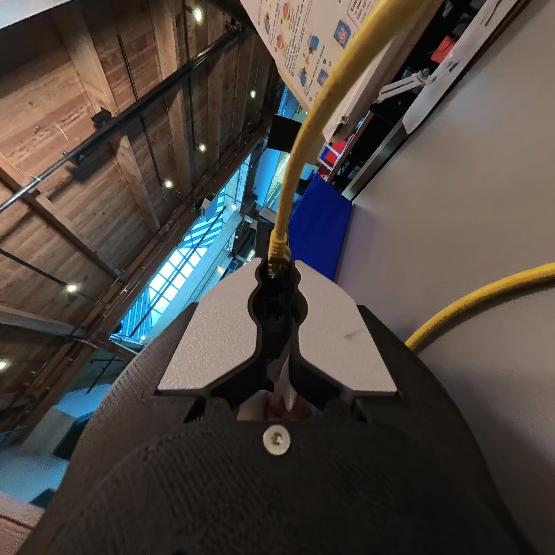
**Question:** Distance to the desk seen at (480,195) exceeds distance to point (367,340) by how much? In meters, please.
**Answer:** 0.079 metres.

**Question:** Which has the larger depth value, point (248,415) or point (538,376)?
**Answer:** Point (248,415).

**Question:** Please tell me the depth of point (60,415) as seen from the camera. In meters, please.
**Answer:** 4.091 metres.

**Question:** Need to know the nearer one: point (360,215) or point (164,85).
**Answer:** Point (360,215).

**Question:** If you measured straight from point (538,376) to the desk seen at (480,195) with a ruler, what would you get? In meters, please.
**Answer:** 0.125 metres.

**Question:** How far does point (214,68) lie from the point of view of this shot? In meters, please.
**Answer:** 4.202 metres.

